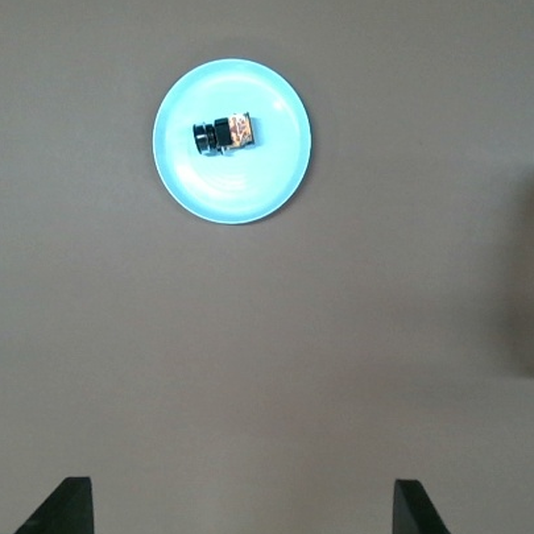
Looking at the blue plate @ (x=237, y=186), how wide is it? 18.4 cm.
